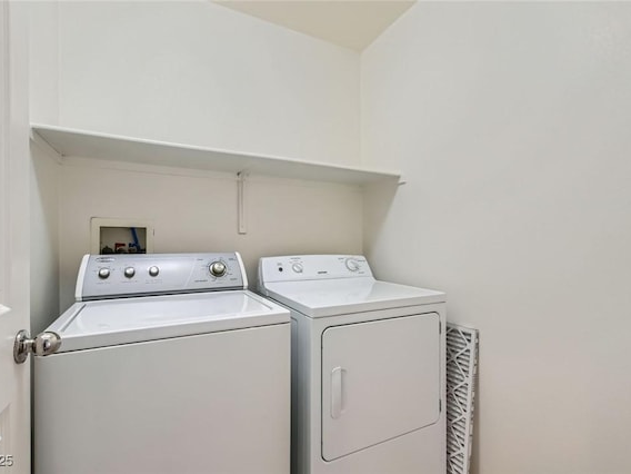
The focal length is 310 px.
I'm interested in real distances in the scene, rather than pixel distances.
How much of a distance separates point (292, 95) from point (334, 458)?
1985 millimetres

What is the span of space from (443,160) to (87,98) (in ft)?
6.01

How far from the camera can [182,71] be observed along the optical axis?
1.70 meters

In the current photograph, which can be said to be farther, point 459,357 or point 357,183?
point 357,183

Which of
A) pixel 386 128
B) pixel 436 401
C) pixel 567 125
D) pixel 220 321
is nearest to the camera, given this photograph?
pixel 220 321

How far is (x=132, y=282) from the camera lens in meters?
1.34

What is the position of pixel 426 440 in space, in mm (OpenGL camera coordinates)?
(491, -905, -1390)

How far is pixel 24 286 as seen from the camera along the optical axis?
755 millimetres

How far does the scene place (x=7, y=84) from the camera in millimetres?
648

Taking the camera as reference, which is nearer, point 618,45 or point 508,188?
point 618,45

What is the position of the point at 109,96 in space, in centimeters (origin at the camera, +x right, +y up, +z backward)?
(-105, 71, -153)

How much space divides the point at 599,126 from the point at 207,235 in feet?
5.81

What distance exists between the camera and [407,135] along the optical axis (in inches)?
73.9

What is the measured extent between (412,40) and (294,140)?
35.7 inches

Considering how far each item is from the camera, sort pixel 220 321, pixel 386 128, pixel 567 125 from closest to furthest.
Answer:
pixel 220 321
pixel 567 125
pixel 386 128

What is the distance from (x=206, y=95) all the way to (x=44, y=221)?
1046 millimetres

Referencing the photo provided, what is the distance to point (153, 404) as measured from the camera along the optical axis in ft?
2.96

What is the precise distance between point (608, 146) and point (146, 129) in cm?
199

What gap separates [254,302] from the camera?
4.28 ft

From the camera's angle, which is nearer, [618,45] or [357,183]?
[618,45]

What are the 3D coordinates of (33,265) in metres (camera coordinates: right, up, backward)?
(-1.01, -0.10, -1.07)

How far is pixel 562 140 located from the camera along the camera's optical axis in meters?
1.19

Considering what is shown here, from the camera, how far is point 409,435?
1.34 m
